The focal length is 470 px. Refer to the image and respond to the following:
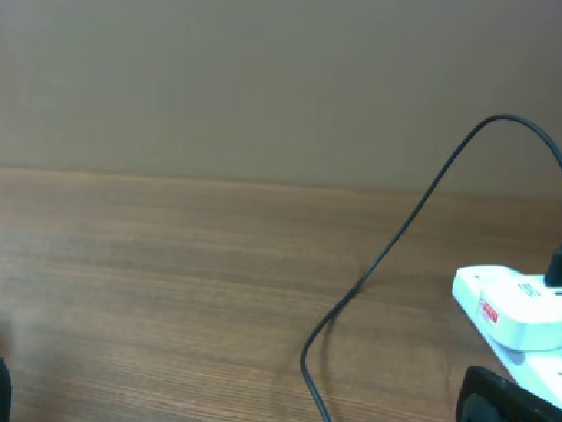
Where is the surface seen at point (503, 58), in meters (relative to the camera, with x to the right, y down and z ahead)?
(0.241, -0.166, 0.532)

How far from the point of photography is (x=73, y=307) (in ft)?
1.26

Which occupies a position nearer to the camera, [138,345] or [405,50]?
[138,345]

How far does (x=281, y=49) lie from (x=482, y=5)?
21.7 cm

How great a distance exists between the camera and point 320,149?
607 mm

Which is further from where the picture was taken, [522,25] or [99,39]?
[99,39]

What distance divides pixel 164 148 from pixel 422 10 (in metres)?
0.36

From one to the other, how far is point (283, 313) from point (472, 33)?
371 millimetres

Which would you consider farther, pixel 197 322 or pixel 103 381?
pixel 197 322

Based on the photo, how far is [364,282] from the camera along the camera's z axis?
1.400 feet

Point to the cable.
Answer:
(370, 270)

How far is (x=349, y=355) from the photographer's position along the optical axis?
13.56 inches

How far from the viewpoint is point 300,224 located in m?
0.53

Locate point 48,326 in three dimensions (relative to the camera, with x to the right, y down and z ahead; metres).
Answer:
(-0.191, 0.095, 0.362)

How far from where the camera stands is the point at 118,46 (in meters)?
0.58

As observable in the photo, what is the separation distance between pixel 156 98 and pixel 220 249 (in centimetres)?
25.0

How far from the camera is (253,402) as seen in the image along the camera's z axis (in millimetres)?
303

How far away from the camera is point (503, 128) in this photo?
566 millimetres
